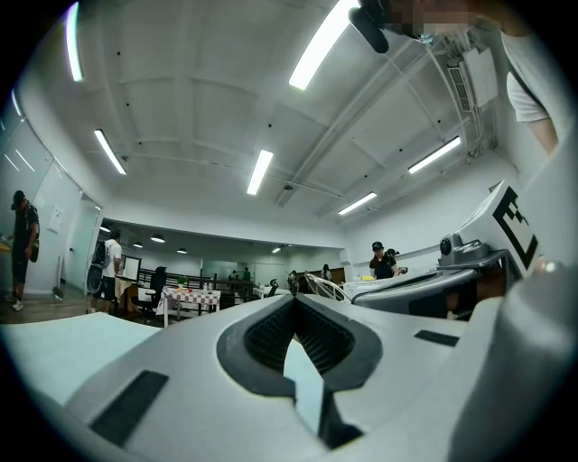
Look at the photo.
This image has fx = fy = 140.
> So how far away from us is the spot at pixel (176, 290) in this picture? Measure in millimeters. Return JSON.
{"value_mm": 1805}
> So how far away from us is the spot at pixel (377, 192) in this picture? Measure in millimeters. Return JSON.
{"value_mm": 3487}
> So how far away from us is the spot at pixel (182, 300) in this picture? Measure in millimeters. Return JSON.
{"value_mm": 1708}
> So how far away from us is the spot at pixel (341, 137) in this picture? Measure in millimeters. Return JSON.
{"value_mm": 2098}
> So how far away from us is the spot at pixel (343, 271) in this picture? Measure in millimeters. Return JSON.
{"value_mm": 5115}
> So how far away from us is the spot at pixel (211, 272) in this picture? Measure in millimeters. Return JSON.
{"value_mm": 4765}
